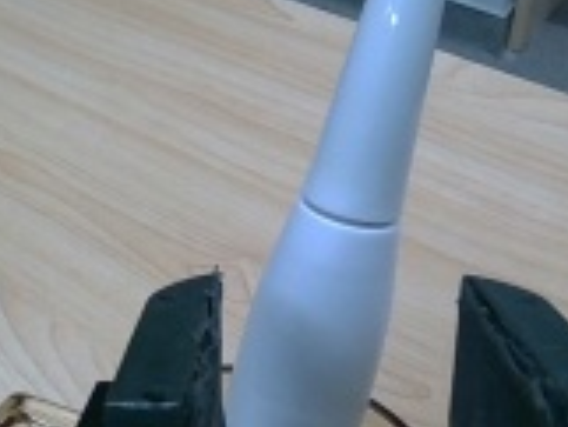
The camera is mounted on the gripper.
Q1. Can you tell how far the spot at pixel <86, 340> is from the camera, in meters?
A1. Somewhere near 0.276 meters.

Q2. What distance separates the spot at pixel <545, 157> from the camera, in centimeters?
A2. The spot at pixel <545, 157> sits about 34.3 centimeters away.

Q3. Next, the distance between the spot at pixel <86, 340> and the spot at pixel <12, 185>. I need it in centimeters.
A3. ~9.6 centimeters

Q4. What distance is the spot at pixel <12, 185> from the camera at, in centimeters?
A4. 33.7 centimeters, roughly.

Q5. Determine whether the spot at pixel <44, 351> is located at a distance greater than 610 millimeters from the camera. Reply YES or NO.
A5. NO.

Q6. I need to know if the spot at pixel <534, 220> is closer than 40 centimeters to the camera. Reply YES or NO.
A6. YES.

